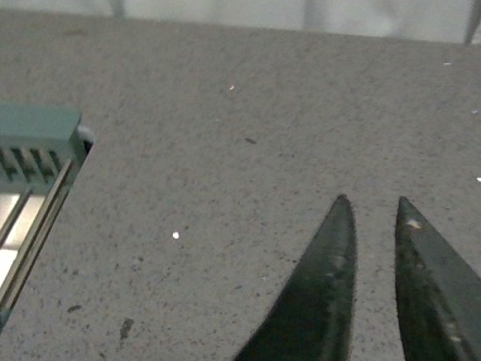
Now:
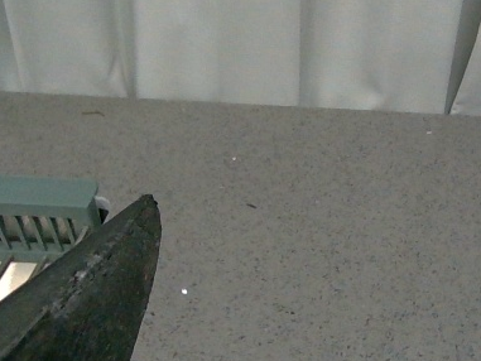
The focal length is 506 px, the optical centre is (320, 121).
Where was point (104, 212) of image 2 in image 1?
[88, 145]
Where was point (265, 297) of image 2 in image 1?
[265, 243]
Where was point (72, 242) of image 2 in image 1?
[55, 176]
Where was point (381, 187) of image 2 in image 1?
[394, 123]
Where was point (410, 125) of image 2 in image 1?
[427, 55]
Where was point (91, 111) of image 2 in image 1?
[74, 31]
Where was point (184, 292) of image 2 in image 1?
[176, 236]
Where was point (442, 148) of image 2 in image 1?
[461, 82]
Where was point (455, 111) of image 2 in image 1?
[476, 41]
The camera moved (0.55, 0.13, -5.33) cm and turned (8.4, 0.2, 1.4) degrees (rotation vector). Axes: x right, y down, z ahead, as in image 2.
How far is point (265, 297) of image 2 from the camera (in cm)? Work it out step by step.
Same point in image 1: (265, 243)
Lens distortion: small
With the camera's turn undone = (265, 243) rotated by (-8.4, -0.2, -1.4) degrees = (265, 326)
Shift in y = 326 - 297 = 29 px
Pixels from centre = 326 - 121 = 205 px
Depth = (focal length × move down - pixels from centre × move ahead) / shift = (506 × 0.13 - 205 × (-5.33)) / 29 = (65.78 - (-1092.65)) / 29 = 1158.43 / 29 = 39.9 cm
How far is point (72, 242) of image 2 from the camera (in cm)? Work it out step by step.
Same point in image 1: (55, 176)
Lens distortion: small
With the camera's turn undone = (55, 176) rotated by (-8.4, -0.2, -1.4) degrees = (48, 260)
Shift in x = 48 - 72 = -24 px
Pixels from centre = 48 - 320 = -272 px
Depth = (focal length × move right - pixels from centre × move ahead) / shift = (506 × 0.55 - (-272) × (-5.33)) / (-24) = (278.3 - 1449.76) / (-24) = -1171.46 / (-24) = 48.8 cm
